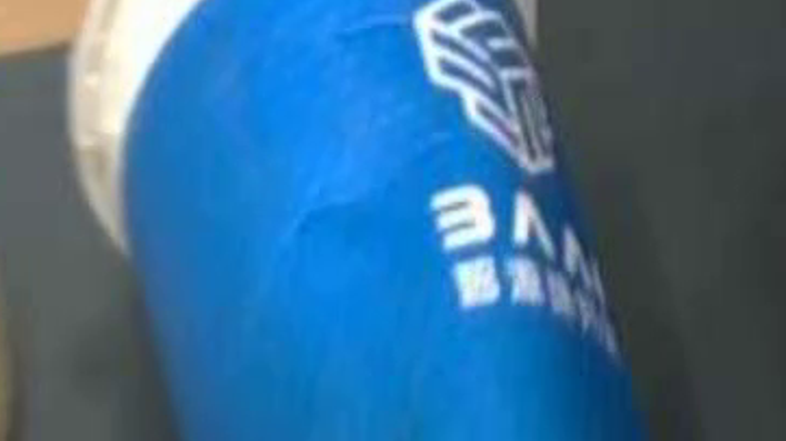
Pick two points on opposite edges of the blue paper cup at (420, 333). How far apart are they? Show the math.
Actual size ≈ 6.6 cm
Edge pixels: (169, 396), (605, 287)
Size in the image = √((605 − 169)² + (396 − 287)²) = 449 px
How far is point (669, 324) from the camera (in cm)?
21.4
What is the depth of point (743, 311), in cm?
21.3
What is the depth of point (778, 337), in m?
0.206
